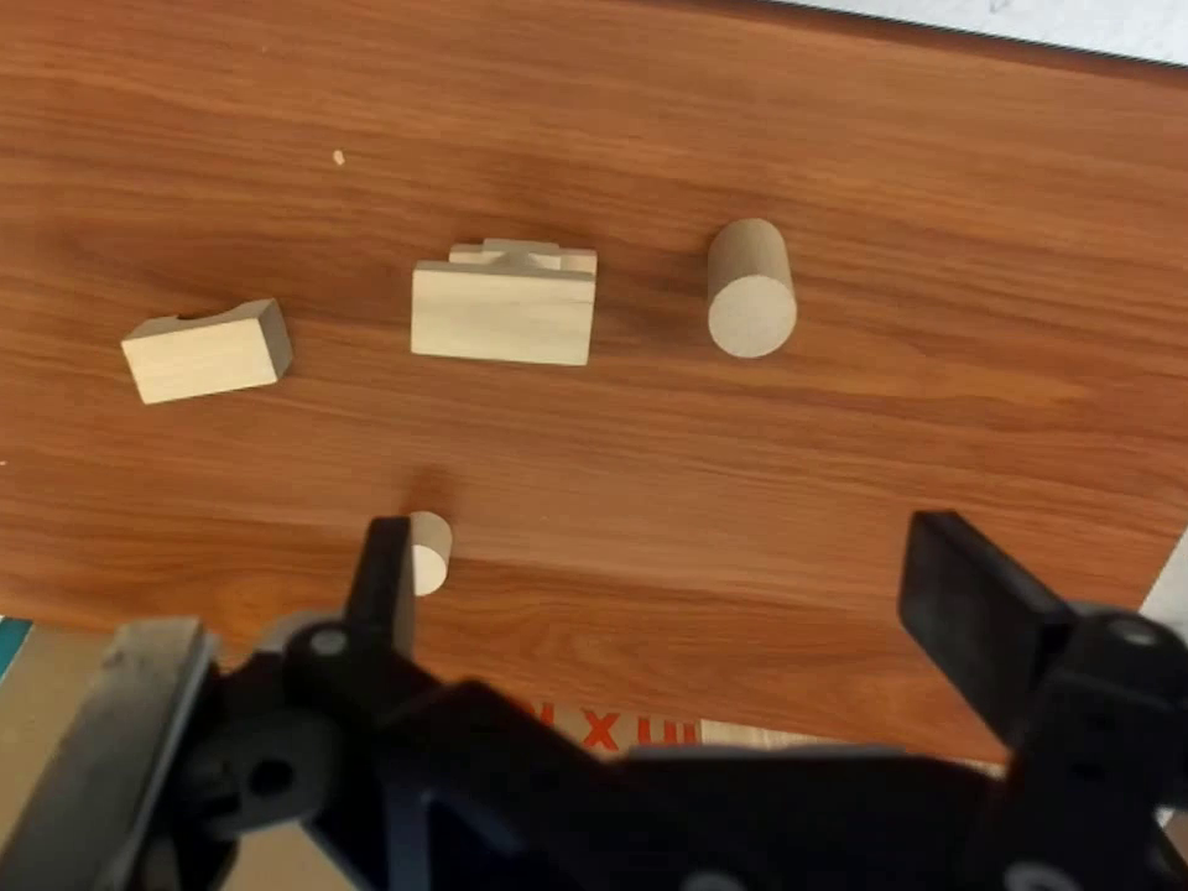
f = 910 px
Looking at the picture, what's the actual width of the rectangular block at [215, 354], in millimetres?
32

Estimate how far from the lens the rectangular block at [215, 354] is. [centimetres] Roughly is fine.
38

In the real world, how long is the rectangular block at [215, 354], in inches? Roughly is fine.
3

